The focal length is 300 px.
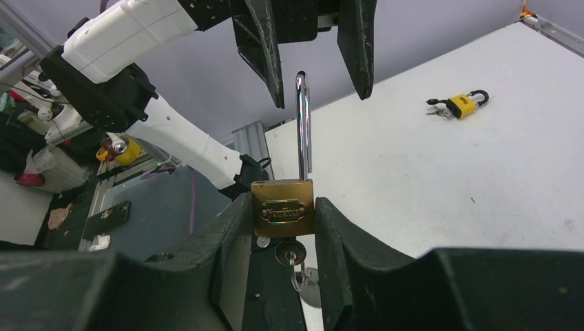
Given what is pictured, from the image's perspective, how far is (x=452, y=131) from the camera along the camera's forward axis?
620mm

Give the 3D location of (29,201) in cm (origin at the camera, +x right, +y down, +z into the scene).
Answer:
(-194.5, 26.9, 220.3)

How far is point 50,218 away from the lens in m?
2.261

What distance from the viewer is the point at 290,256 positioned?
0.496 ft

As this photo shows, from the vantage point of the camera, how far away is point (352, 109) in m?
0.762

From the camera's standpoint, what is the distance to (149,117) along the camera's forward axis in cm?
44.4

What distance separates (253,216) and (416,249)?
0.452 meters

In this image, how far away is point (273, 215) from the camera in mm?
142

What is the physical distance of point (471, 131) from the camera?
0.603 meters

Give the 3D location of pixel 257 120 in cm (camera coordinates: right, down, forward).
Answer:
(-9.2, -12.8, 86.3)

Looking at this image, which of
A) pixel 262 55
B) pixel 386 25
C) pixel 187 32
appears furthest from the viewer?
pixel 386 25

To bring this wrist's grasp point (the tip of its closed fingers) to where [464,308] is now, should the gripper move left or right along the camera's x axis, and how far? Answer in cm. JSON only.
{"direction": "right", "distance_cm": 2.2}

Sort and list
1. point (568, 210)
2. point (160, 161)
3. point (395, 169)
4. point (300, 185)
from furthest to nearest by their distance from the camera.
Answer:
point (160, 161) → point (395, 169) → point (568, 210) → point (300, 185)

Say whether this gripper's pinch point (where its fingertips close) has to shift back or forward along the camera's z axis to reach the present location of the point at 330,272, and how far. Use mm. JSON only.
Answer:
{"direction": "back", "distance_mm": 54}

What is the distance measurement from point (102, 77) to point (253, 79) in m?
0.429

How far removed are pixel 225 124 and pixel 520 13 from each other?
0.835 m

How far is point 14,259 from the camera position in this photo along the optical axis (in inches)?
1.29

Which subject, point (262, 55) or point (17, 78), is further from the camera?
point (17, 78)

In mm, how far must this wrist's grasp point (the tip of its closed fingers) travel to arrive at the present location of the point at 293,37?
137

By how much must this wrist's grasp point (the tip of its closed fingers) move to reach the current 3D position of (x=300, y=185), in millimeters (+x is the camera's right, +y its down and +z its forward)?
(8, -9, -8)

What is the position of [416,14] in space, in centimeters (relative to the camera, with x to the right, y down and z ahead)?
(30.6, -36.3, 71.7)

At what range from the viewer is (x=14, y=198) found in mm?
2113

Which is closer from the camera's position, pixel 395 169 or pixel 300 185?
pixel 300 185

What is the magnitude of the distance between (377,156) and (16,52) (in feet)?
2.925

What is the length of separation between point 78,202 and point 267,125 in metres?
2.105

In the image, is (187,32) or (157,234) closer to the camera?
(187,32)

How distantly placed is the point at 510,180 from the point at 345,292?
0.582 meters
